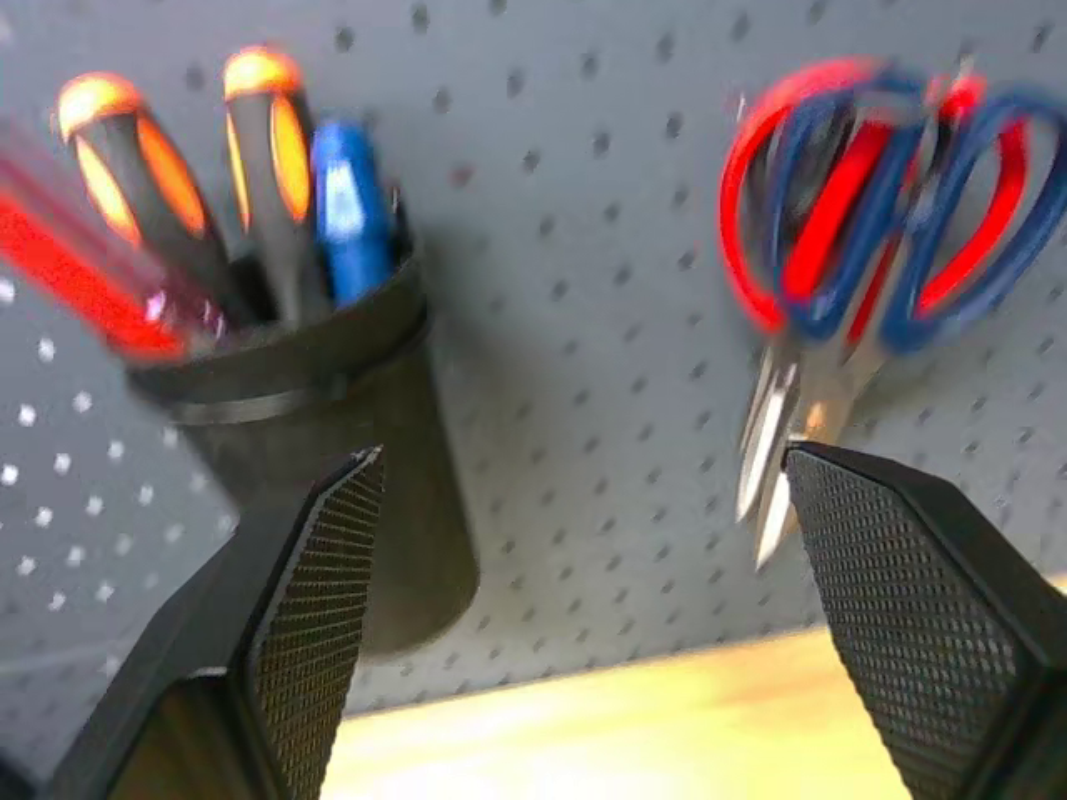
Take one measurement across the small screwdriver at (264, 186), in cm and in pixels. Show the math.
Physical span ~ 2.0 cm
Endpoints: (235, 190), (311, 182)
Span in pixels = sqrt((311 - 235)**2 + (190 - 182)**2) = 76 px
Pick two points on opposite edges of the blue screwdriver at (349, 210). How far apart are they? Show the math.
Physical span ~ 1.9 cm
Endpoints: (317, 218), (386, 203)
Span in pixels = sqrt((386 - 317)**2 + (218 - 203)**2) = 71 px
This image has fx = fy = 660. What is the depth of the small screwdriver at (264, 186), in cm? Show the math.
Distance = focal length * physical span / span in pixels = 660 * 2.0 / 76 = 17.4 cm
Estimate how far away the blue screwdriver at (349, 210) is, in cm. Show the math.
Distance = focal length * physical span / span in pixels = 660 * 1.9 / 71 = 17.7 cm
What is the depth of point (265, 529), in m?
0.076
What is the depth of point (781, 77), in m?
0.203
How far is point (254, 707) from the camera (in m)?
0.061
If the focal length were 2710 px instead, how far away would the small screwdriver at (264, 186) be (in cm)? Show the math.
Distance = focal length * physical span / span in pixels = 2710 * 2.0 / 76 = 71.3 cm
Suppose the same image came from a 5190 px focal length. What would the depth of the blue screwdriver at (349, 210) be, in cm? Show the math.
Distance = focal length * physical span / span in pixels = 5190 * 1.9 / 71 = 138.9 cm
